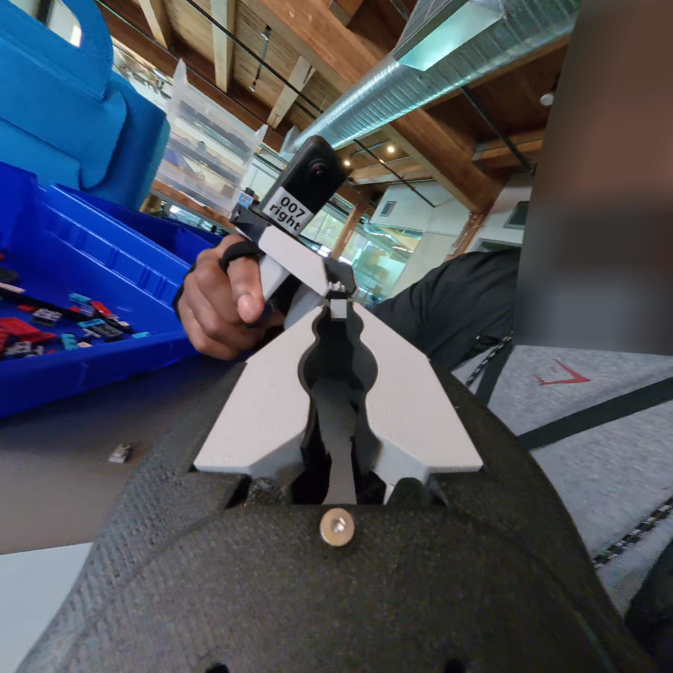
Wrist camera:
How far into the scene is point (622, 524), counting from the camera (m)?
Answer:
About 0.205 m.
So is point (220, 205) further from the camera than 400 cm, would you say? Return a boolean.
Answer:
False
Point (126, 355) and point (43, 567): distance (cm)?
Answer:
About 13.3 cm.
